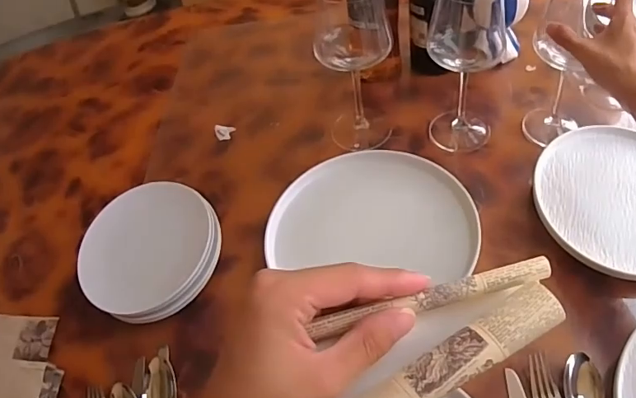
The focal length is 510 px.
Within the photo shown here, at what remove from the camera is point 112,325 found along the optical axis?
0.544 meters

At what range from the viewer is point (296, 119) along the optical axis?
707mm

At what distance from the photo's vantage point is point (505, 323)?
236 millimetres

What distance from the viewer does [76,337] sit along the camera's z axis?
0.544 meters

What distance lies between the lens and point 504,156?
2.026 feet

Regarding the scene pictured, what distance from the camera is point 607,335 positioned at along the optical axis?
42.7 cm

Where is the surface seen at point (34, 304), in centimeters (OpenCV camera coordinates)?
(-38.4, 12.7, 58.2)

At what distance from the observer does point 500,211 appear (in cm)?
55.6

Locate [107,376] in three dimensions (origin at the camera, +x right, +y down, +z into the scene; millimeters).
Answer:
(-244, 185, 502)

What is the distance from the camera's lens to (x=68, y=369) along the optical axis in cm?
51.6

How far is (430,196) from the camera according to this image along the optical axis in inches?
20.59
